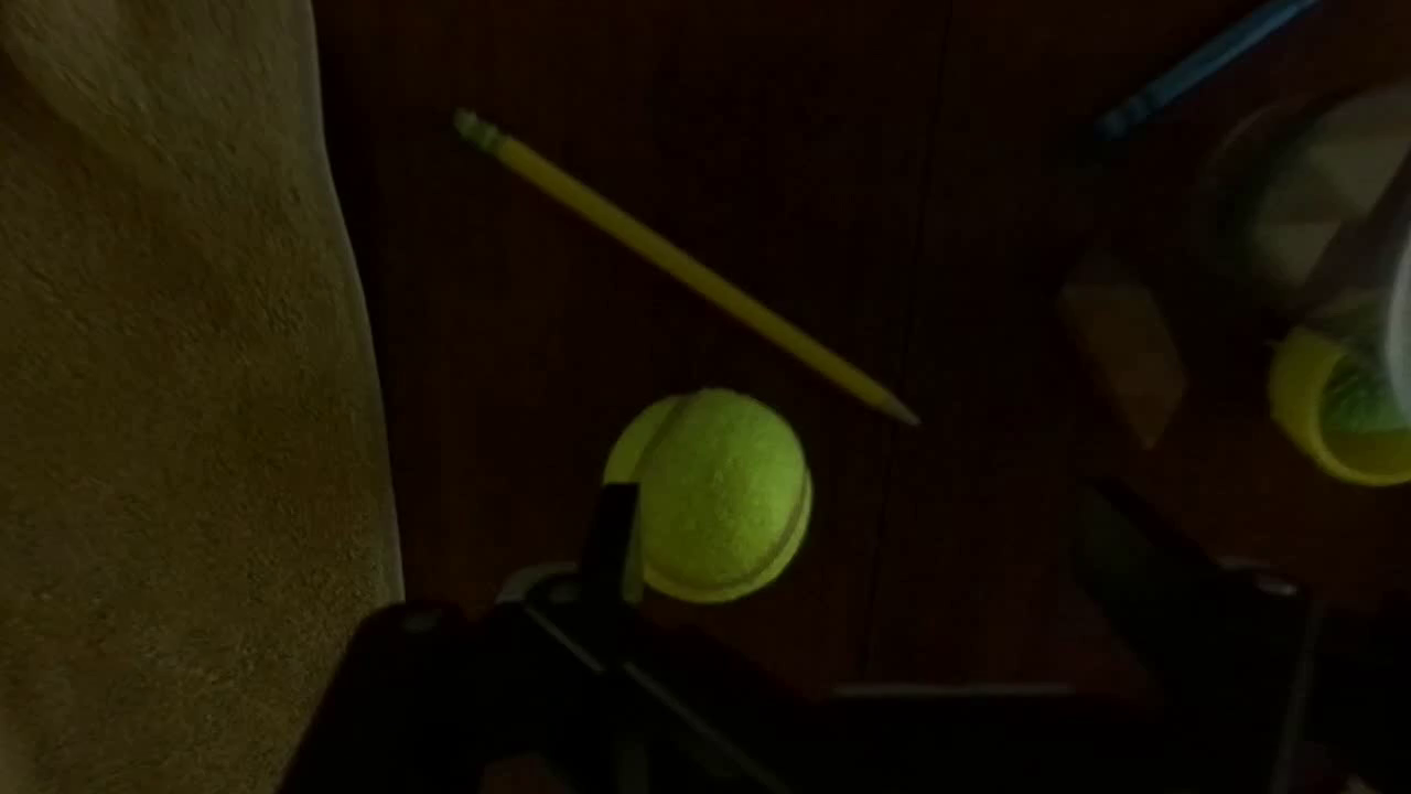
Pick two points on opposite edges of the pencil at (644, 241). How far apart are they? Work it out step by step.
Real span ≈ 17.9 cm
Edge pixels: (454, 115), (920, 424)
Span in pixels = √((920 - 454)² + (424 - 115)²) = 559 px
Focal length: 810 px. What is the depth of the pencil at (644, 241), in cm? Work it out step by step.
Depth = focal length · real span / span in pixels = 810 · 17.9 / 559 = 25.9 cm
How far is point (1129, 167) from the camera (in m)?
0.249
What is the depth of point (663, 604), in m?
0.308
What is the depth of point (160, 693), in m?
0.302
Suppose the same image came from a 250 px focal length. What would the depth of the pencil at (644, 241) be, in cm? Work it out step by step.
Depth = focal length · real span / span in pixels = 250 · 17.9 / 559 = 8.0 cm
